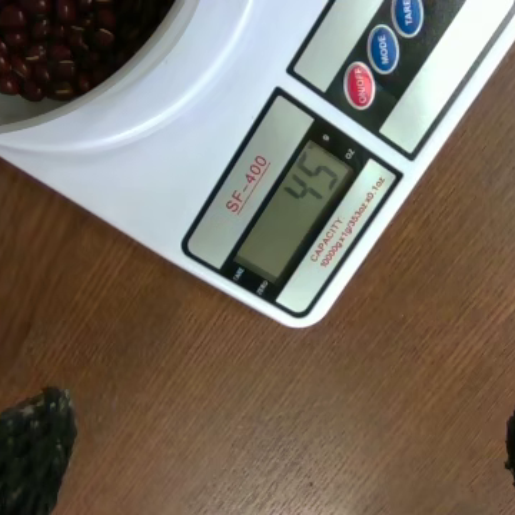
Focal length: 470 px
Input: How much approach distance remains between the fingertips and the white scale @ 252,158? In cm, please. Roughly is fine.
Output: 9 cm in the pointing direction.
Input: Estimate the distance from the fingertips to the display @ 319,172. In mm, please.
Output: Looks like 99 mm.
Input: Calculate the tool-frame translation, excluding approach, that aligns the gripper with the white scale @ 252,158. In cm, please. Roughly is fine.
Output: You'd move 2 cm left and 3 cm up.
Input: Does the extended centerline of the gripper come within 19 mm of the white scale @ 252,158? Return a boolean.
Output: False
